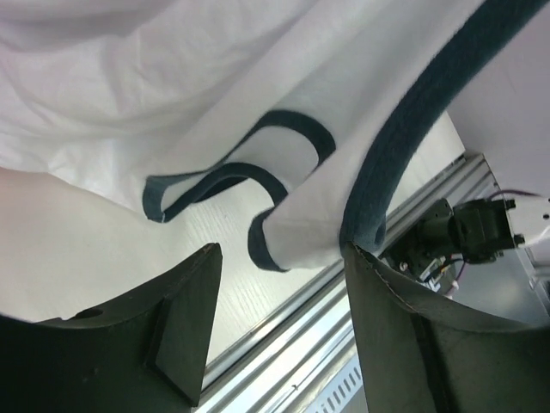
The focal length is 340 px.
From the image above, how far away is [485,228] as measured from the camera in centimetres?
44.6

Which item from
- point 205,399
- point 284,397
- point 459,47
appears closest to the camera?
point 459,47

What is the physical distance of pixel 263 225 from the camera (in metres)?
0.176

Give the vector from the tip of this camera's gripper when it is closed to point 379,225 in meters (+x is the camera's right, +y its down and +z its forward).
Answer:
(0.045, -0.011, 0.004)

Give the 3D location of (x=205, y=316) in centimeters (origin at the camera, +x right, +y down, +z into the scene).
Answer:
(-2.6, 3.9, 12.0)

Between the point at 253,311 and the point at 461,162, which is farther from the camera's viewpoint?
the point at 461,162

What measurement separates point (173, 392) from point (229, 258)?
30.2 cm

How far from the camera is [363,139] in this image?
0.138 meters

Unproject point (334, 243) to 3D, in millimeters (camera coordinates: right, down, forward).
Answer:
(26, 17, 157)

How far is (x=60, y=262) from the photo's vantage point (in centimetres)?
30.1

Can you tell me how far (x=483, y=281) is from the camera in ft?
2.108

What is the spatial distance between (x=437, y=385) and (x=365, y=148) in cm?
9.4

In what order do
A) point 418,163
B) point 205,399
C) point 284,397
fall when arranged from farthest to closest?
point 418,163, point 284,397, point 205,399

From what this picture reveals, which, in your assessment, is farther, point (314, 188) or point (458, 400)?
point (314, 188)

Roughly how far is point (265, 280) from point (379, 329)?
32.0cm

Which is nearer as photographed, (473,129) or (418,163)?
(418,163)

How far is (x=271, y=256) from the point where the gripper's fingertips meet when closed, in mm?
35

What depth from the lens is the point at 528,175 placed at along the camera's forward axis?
695mm

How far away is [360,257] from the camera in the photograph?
120mm

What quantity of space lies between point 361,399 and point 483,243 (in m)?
0.265

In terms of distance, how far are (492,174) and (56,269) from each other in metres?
0.821

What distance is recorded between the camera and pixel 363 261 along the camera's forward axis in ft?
0.380

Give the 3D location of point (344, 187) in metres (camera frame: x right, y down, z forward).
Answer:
(0.028, -0.009, 0.144)

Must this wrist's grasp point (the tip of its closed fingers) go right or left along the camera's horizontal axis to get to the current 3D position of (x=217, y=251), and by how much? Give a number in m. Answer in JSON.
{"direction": "left", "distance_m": 0.027}

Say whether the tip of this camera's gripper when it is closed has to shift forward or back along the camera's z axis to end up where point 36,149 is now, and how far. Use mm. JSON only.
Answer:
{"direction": "forward", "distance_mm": 103}

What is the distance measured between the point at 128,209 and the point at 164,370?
29.0 cm

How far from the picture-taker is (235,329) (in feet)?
1.228
